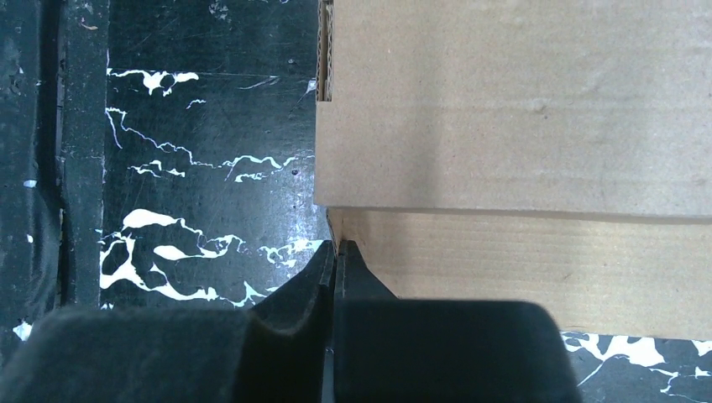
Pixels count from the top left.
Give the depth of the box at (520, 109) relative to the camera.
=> approx. 102 mm
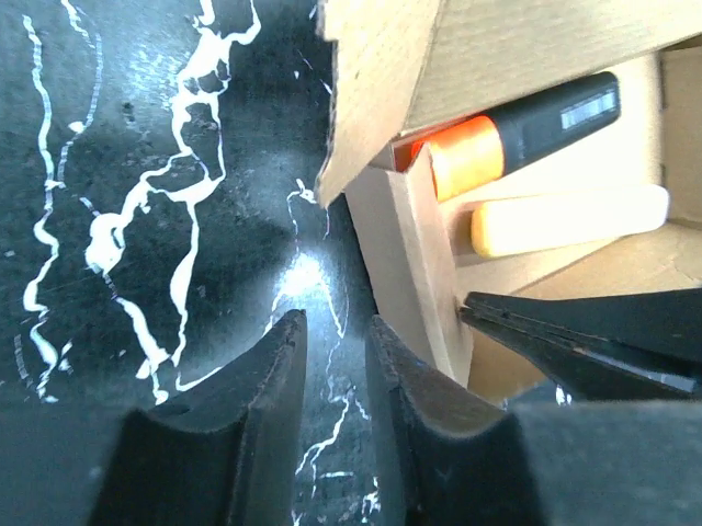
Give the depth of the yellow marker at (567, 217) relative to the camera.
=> approx. 213 mm
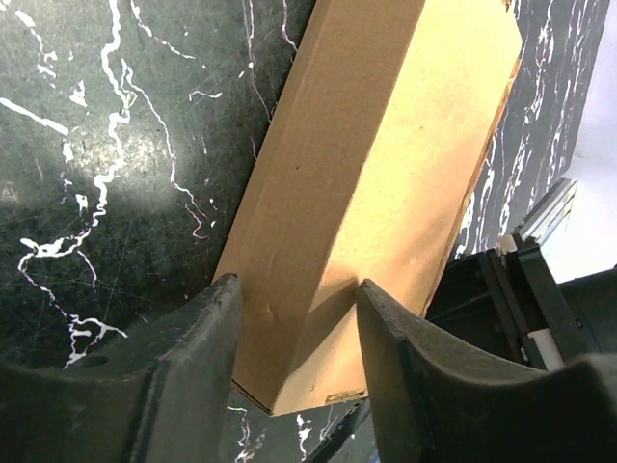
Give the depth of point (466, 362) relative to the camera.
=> approx. 74 mm
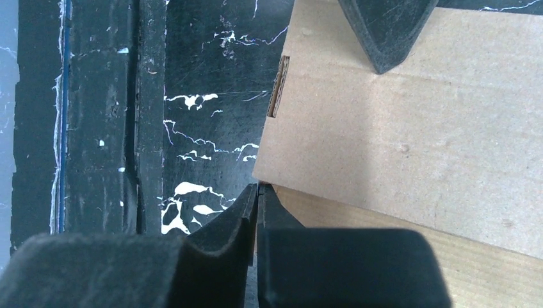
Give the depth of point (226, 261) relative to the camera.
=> approx. 66 mm
